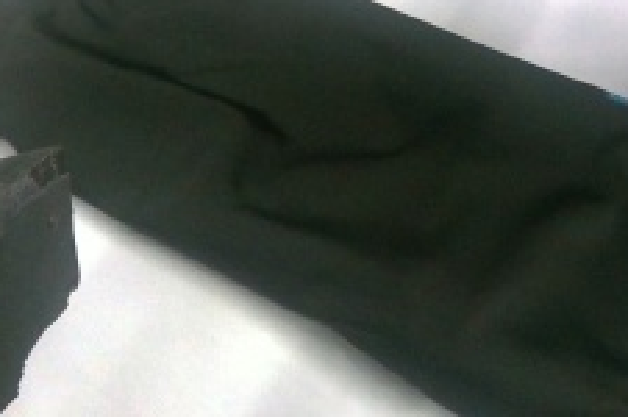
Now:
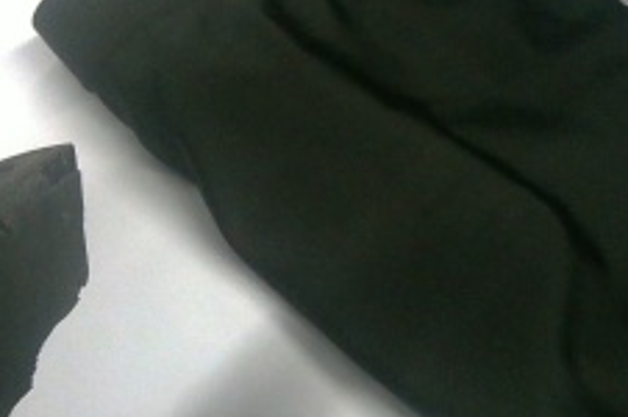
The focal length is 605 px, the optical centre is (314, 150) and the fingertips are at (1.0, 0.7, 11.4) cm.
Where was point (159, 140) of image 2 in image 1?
out of view
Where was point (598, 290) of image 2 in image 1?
[275, 152]
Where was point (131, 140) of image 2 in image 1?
out of view
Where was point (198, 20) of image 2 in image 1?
out of view
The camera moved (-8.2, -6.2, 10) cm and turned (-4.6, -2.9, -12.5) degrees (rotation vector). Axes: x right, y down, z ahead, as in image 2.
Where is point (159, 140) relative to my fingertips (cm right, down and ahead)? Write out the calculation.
In image 1: out of view, so can't triangulate
Depth: about 16.4 cm
Right of the camera = (x - centre x) * depth / focal length = (159 - 314) * 16.4 / 605 = -4.2 cm
Down from the camera = (y - centre y) * depth / focal length = (140 - 150) * 16.4 / 605 = -0.3 cm
Offset = (right, down, depth) - fingertips = (-4.2, -0.3, 16.4) - (1.0, 0.7, 11.4) = (-5.2, -1.0, 5.0) cm
Between the fingers? no
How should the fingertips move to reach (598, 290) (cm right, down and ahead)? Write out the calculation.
In image 1: (275, 152)
Lens distortion: small
Without the rotation = (275, 152) rotated by (4.6, 2.9, 12.5) degrees = (311, 99)
Shift in x = 311 - 598 = -287 px
Pixels from centre = 311 - 314 = -3 px
Depth = (focal length * move right - pixels from centre * move ahead) / shift = (605 * (-8.2) - (-3) * 10) / (-287) = (-4961 - (-30)) / (-287) = -4931 / (-287) = 17.2 cm
Right of the camera = (x - centre x) * depth / focal length = (598 - 314) * 17.2 / 605 = 8.1 cm
Down from the camera = (y - centre y) * depth / focal length = (290 - 150) * 17.2 / 605 = 4.0 cm
Offset = (right, down, depth) - fingertips = (8.1, 4.0, 17.2) - (1.0, 0.7, 11.4) = (7.1, 3.3, 5.8) cm
Between the fingers? no
